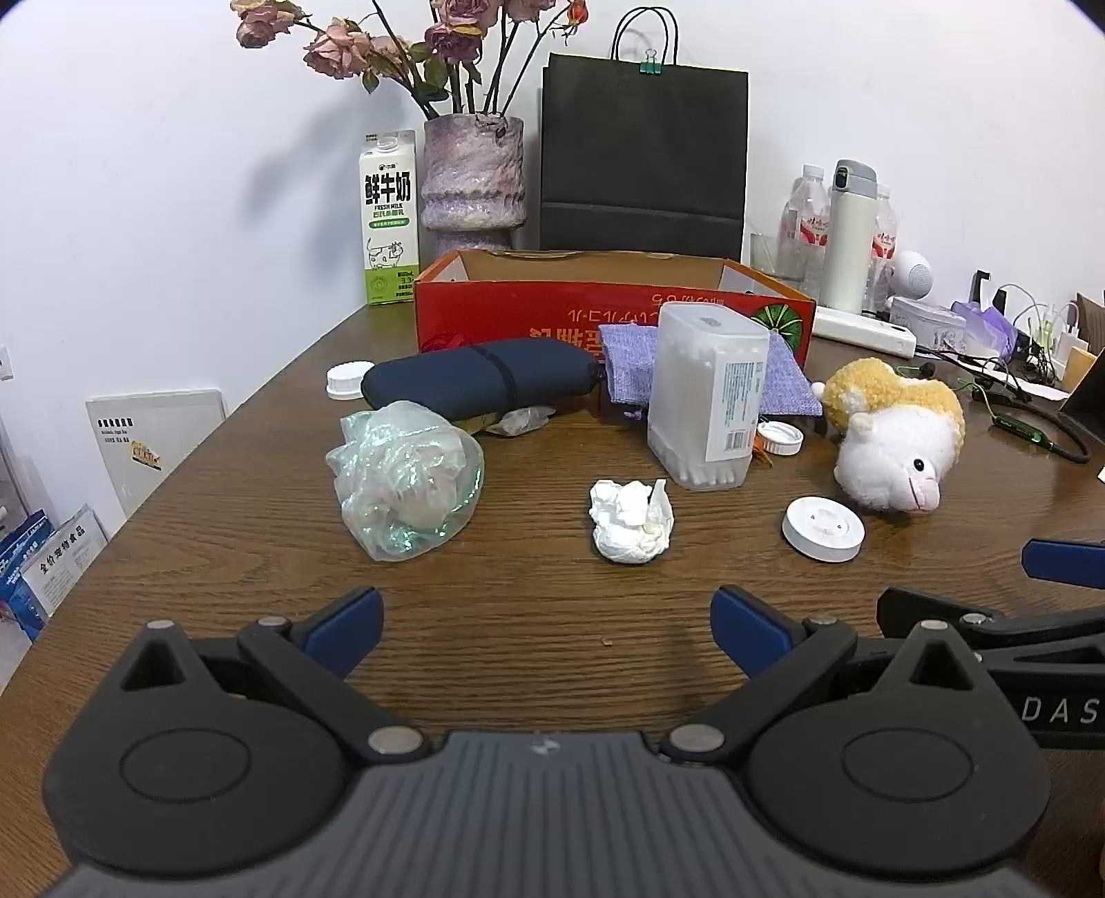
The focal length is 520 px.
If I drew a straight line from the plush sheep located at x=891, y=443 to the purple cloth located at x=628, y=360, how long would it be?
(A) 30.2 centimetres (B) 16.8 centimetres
(B) 16.8 centimetres
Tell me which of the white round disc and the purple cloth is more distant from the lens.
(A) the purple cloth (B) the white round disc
(A) the purple cloth
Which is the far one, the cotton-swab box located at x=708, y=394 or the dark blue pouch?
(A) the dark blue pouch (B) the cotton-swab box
(A) the dark blue pouch
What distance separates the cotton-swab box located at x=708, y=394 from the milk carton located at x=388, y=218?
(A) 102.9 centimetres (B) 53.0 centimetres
(B) 53.0 centimetres
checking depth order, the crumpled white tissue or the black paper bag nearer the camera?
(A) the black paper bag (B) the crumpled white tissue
(B) the crumpled white tissue
